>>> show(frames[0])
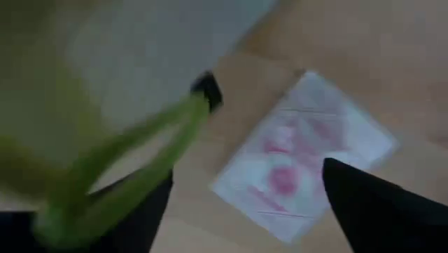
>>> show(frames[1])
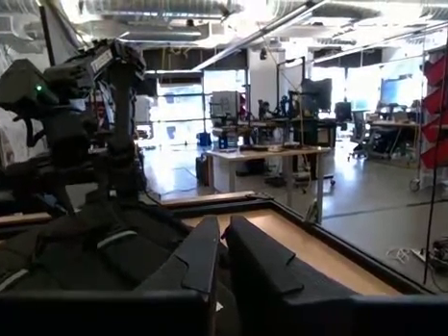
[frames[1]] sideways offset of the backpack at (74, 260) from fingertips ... Left: 15.7 centimeters
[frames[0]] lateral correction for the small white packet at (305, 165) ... Right: 4.3 centimeters
